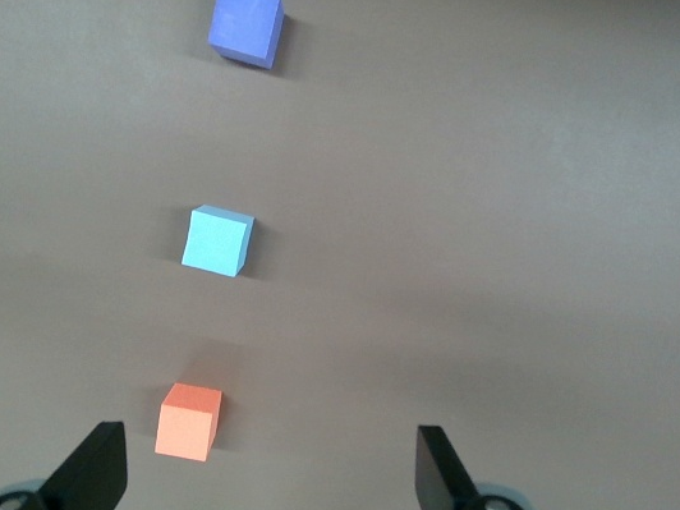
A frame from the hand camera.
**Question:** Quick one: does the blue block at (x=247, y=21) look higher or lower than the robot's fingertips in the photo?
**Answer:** Higher.

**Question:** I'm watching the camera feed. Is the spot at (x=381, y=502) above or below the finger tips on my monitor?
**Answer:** Below.

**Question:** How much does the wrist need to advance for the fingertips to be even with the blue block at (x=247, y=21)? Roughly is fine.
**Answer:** 14in.

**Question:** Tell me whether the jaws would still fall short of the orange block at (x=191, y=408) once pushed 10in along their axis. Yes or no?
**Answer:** Yes.

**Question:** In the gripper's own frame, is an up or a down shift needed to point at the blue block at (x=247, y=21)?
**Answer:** Up.

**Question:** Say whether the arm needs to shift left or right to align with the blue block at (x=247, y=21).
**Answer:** Left.

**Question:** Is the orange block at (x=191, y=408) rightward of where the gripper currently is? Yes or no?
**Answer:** No.

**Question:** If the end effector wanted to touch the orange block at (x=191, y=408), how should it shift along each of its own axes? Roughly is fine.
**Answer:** 5in to the left, 6in down and 16in forward.

